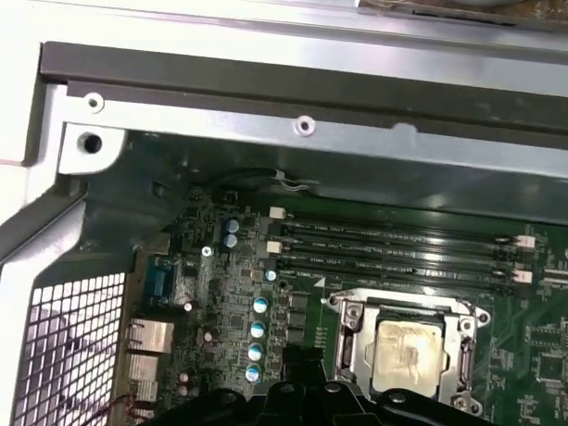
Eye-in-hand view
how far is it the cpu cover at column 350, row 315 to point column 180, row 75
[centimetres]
Just about 17.7 cm.
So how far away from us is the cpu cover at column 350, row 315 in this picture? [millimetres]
Close to 221 mm.
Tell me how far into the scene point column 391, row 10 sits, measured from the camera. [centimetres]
That's 26.6 cm.
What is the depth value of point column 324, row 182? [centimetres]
I'd estimate 19.5 cm.
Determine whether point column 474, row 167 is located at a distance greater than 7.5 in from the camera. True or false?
false
